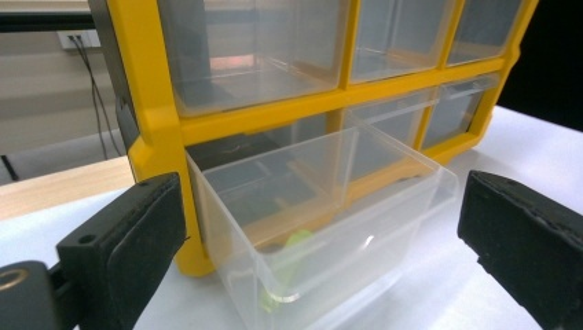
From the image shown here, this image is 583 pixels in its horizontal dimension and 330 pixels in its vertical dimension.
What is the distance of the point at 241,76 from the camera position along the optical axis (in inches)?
6.59

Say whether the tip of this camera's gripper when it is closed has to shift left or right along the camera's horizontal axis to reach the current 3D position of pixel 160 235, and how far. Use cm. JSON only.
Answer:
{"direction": "left", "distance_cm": 4.4}

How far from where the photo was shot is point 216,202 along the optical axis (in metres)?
0.132

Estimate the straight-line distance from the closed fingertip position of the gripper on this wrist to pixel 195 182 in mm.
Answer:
76

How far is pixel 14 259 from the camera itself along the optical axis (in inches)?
8.74

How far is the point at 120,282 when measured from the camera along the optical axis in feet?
0.202

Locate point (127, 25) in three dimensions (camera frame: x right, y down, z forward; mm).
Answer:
(-66, -56, 119)

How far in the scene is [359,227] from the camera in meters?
0.128

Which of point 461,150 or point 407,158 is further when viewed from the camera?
point 461,150

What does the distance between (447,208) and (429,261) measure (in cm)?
8.0

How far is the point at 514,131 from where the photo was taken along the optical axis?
45.3 centimetres

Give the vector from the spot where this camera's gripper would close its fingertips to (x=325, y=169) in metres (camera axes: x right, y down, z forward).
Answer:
(0.014, -0.004, 0.099)

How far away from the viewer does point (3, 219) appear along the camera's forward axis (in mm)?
266

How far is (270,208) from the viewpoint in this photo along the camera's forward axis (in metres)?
0.201

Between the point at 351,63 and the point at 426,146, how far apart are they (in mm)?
183

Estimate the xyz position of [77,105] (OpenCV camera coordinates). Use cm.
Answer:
(-80.0, -22.5, 110.7)

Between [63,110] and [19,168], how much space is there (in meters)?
0.252

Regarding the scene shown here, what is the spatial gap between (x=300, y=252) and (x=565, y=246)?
2.98 inches

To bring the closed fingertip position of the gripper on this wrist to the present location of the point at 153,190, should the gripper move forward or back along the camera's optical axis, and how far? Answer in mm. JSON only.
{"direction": "back", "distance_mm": 34}

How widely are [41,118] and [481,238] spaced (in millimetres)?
1385

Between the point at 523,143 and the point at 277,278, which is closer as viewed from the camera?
the point at 277,278

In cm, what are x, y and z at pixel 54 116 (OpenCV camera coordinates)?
(-86.9, -17.9, 108.3)

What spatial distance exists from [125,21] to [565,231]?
15.3 cm

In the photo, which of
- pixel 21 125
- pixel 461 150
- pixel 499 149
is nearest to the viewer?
pixel 461 150

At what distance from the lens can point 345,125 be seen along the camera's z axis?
0.736ft

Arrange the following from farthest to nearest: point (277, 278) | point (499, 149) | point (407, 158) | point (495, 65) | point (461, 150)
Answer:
point (499, 149)
point (461, 150)
point (495, 65)
point (407, 158)
point (277, 278)

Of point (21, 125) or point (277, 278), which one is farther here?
point (21, 125)
